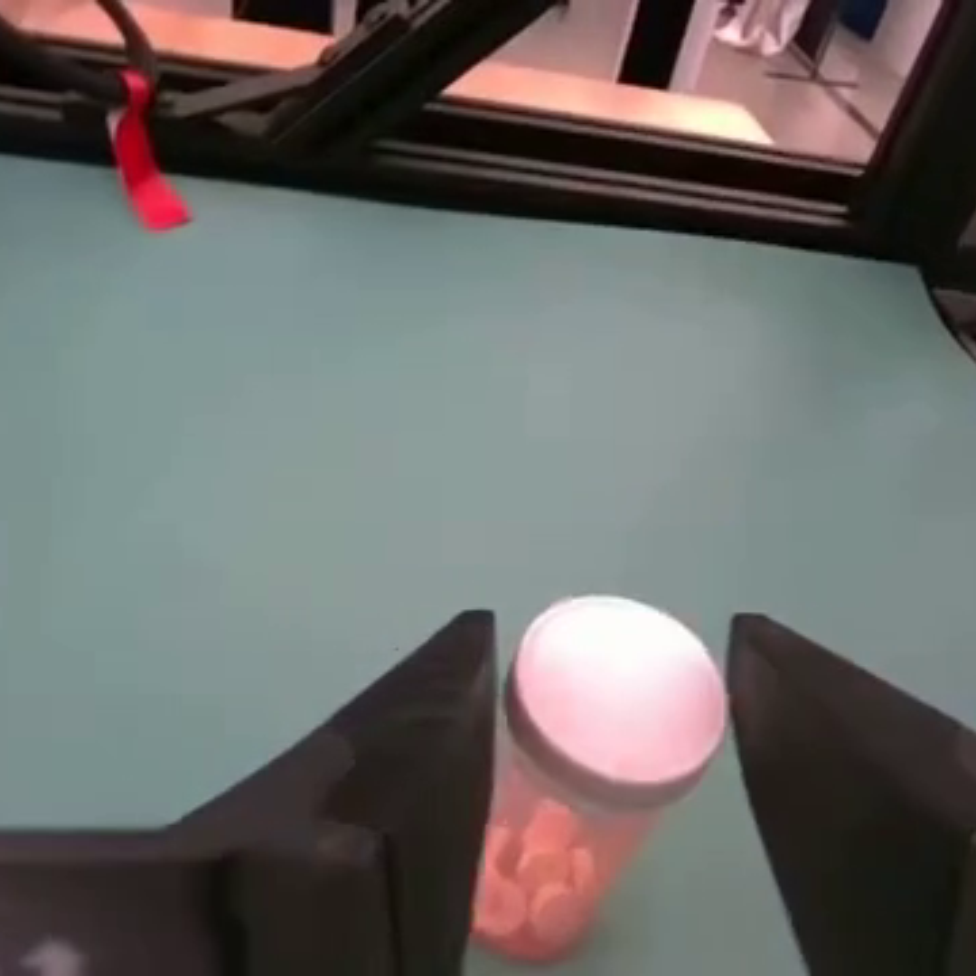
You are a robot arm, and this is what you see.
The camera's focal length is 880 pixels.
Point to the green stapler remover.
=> Green stapler remover not found
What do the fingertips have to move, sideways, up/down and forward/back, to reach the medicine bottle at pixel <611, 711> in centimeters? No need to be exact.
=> Left: 0 centimetres, down: 0 centimetres and back: 1 centimetre
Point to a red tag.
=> <145, 164>
